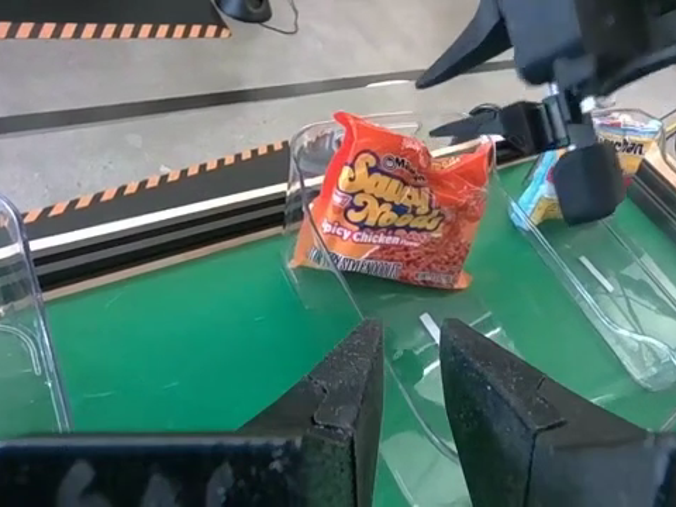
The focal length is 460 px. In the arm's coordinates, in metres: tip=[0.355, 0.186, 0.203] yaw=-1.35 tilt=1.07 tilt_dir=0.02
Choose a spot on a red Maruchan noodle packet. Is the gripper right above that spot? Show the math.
Red Maruchan noodle packet: at (389, 204)
Spot straight below the gripper: (271, 503)
Gap right in the image ≈ 0.043 m
Gap up in the image ≈ 0.170 m
Image right, in the arm's axes = (cos(yaw), sin(yaw)) = (cos(-1.35), sin(-1.35)) = (0.219, -0.976)
Image up, in the arm's axes = (-sin(yaw), cos(yaw)) = (0.976, 0.219)
Move = gap right × image right + gap up × image up = 0.043 × (0.219, -0.976) + 0.170 × (0.976, 0.219) = (0.175, -0.005) m
New position = tip + move = (0.355, 0.186) + (0.175, -0.005) = (0.530, 0.181) m
Length of the move = √(0.175² + (-0.005)²) = 0.175 m
Lined up (within 0.02 m)? 0.175 ≥ 0.02, so no
